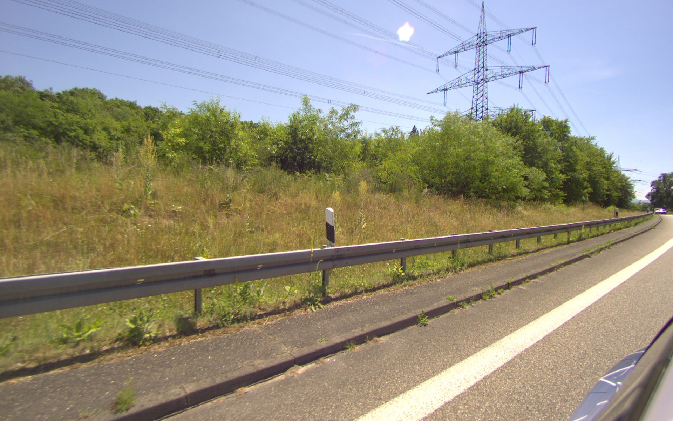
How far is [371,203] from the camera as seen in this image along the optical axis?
1310cm

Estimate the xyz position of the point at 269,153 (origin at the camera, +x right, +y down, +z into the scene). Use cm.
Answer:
(-294, -239, 1638)

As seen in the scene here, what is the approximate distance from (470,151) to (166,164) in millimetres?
15491

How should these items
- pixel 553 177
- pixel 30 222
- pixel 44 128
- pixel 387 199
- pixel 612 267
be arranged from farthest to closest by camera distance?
pixel 44 128 > pixel 553 177 > pixel 387 199 > pixel 612 267 > pixel 30 222

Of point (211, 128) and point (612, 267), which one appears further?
point (211, 128)

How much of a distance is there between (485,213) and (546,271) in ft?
31.4

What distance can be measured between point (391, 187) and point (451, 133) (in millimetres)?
5905

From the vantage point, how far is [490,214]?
15.0 meters

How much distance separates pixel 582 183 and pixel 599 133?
24.3 m

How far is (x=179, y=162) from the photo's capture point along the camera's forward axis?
486 inches

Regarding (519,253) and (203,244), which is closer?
(203,244)

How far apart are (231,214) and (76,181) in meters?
3.60

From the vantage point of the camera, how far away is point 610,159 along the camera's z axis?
54.6 meters

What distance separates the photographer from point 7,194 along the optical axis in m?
6.58

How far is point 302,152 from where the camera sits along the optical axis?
16938mm

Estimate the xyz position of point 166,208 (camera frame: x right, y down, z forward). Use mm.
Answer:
(-3916, 57, 8233)

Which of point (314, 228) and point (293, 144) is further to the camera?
point (293, 144)

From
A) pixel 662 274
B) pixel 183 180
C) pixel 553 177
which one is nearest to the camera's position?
pixel 662 274

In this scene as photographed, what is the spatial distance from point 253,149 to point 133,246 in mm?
11288

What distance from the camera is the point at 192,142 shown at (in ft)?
46.1

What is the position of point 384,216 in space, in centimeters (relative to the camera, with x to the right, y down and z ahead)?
(172, 31, 1139)

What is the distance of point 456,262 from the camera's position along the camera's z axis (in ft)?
24.2

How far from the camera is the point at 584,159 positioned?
52.1m
